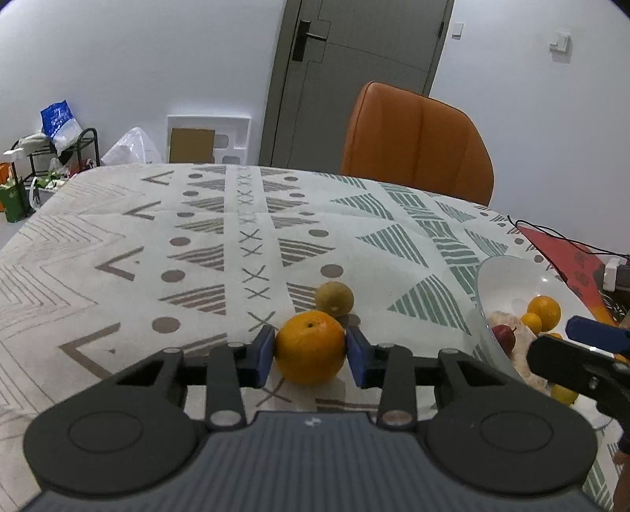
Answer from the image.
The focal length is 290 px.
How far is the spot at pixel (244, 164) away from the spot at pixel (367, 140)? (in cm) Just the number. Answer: 110.0
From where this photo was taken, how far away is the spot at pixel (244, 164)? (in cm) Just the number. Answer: 152.0
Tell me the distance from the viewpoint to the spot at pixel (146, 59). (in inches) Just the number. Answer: 41.8
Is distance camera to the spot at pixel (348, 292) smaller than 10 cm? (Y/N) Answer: N
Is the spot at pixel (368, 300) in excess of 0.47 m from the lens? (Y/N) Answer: N
